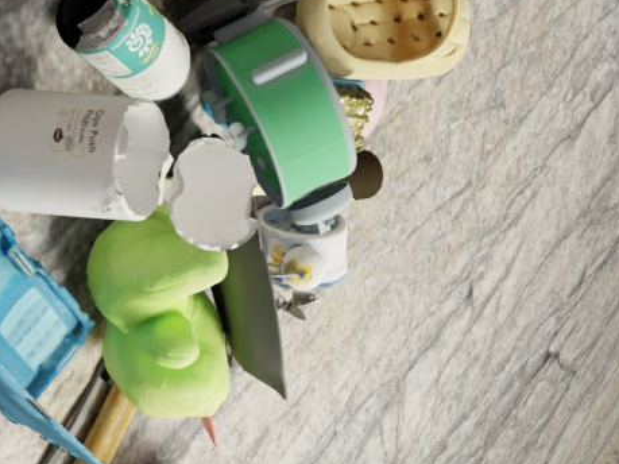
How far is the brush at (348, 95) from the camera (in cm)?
97.3
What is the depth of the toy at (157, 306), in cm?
90.5
